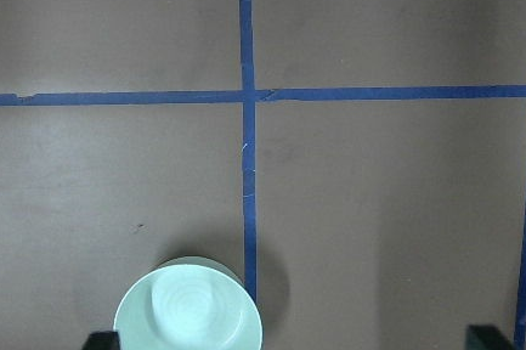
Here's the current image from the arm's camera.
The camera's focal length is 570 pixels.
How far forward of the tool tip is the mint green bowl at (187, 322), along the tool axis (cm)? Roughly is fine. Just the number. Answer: 32
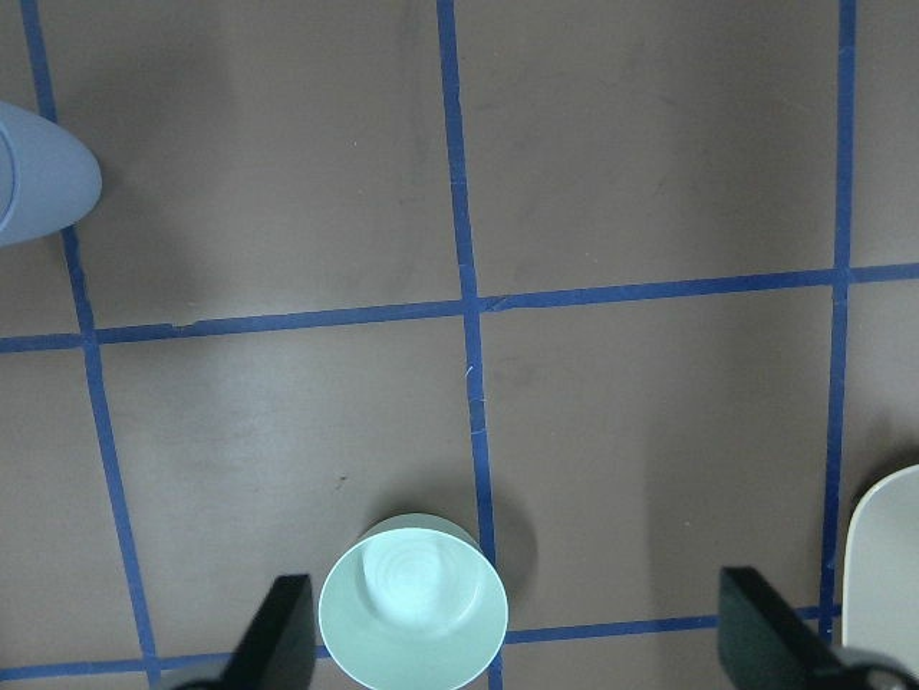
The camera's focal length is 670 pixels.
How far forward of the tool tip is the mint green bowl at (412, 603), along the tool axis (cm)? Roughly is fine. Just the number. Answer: 29
